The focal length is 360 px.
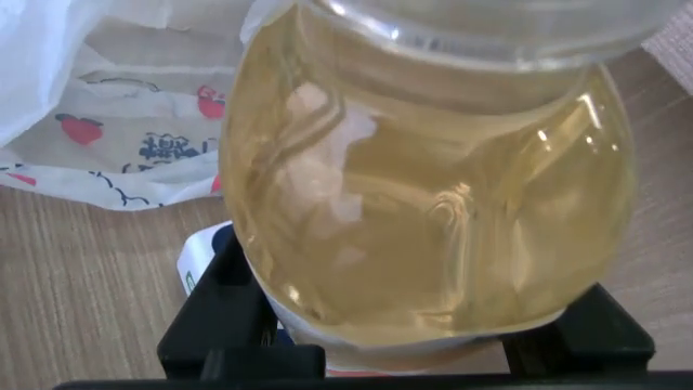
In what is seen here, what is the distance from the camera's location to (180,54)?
1.153 ft

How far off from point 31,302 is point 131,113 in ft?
0.530

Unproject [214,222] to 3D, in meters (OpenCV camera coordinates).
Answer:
(-0.104, 0.024, 0.285)

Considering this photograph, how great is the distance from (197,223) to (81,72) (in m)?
0.167

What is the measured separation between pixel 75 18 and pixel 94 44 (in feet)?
0.406

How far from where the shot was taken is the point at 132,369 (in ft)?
0.705

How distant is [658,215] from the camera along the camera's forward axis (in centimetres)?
31.8

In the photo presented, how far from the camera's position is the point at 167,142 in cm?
30.2

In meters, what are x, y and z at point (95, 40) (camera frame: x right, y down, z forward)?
(-0.226, -0.138, 0.319)

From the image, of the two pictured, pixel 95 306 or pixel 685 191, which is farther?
pixel 685 191

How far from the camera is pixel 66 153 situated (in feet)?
0.852

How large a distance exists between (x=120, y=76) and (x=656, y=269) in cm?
51.5

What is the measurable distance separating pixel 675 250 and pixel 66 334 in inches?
18.80

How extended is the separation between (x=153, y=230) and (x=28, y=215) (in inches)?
2.93

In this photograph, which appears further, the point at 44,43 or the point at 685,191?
the point at 685,191

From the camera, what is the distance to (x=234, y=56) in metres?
0.372

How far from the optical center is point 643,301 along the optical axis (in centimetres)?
32.1

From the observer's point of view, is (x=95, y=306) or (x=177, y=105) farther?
(x=177, y=105)

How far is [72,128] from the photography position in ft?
0.884

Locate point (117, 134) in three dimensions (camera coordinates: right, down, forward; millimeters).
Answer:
(-185, -47, 286)

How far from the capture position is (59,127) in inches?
10.42
